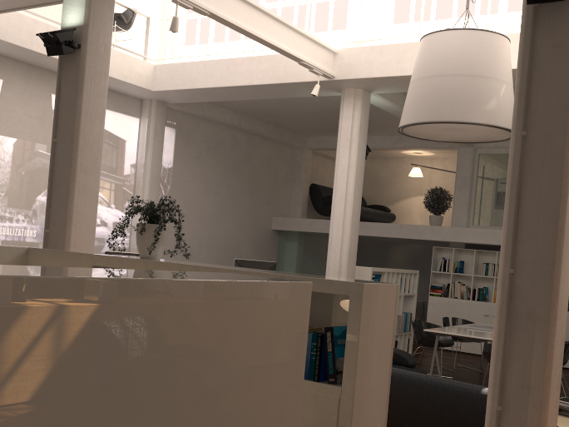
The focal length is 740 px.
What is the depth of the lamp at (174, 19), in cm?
902.6
